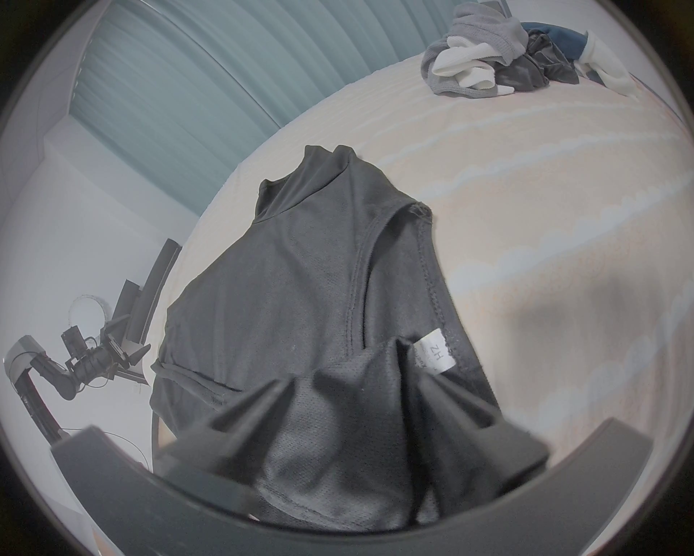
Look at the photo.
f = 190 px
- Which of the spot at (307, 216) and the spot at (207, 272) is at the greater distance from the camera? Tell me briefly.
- The spot at (207, 272) sits farther back.
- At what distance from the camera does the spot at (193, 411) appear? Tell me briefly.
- That's 15.7 cm.
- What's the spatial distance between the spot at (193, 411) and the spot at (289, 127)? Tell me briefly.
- 108.3 cm or so.
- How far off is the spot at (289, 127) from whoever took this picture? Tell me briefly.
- The spot at (289, 127) sits about 74.9 cm away.
